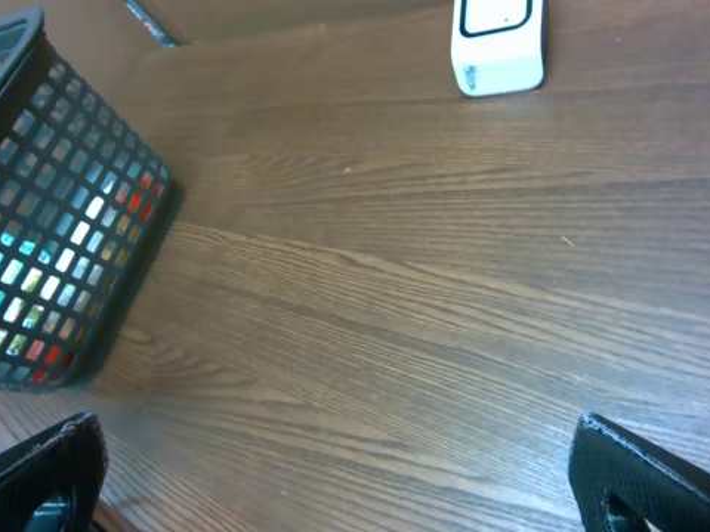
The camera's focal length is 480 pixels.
Prompt: How far away from the viewer does point (x=565, y=393) sit?
Response: 0.377 meters

Prompt: How far away from the viewer does point (x=545, y=266) sit?
Response: 0.429 meters

Prompt: How far away from the viewer does point (x=661, y=39) sit?
Response: 0.481 meters

Prompt: How far away from the viewer does point (x=141, y=444) sit?
Response: 0.539 meters

Prompt: How far away from the viewer does point (x=570, y=411) sit?
Response: 0.370 meters

